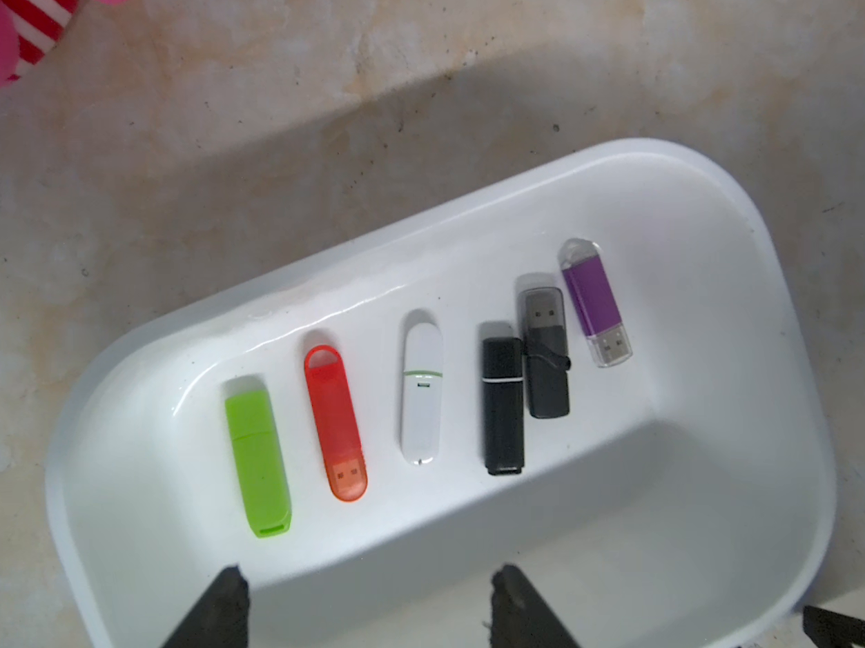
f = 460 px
Question: How far forward of the tool tip is the purple drive at (580, 259), along the tool axis?
Answer: About 13.6 centimetres, forward only.

Question: How far is the red drive at (327, 382) from where the fingertips are?
Answer: About 10.9 centimetres from the red drive at (327, 382).

Question: Check the wrist cam and decide if the hand goes up or down to aim at the purple drive at (580, 259).
Answer: Should be up.

Question: The gripper needs to line up with the purple drive at (580, 259); what side-to-side move does that take?
Answer: Probably 8.7 centimetres to the right.

